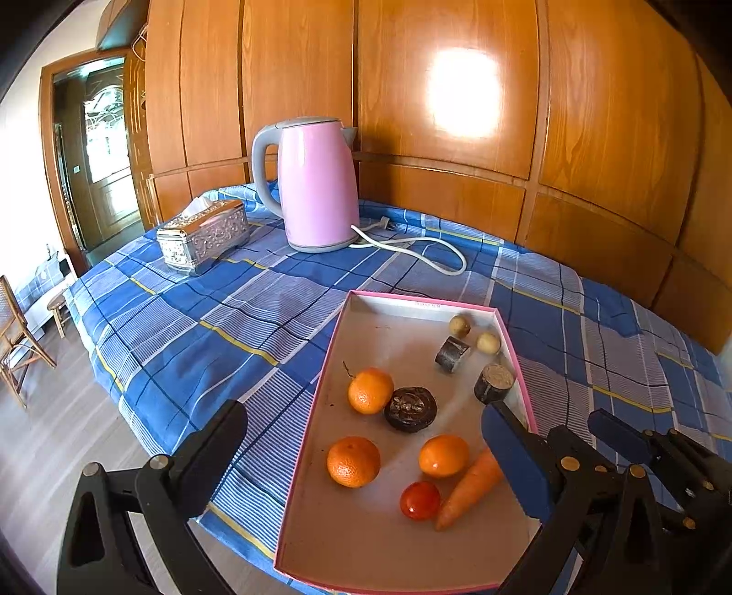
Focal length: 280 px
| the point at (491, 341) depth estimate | 288 mm |
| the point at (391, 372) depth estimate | 277 mm |
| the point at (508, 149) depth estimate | 410 mm |
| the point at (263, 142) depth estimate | 406 mm |
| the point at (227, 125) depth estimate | 637 mm |
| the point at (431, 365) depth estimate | 285 mm |
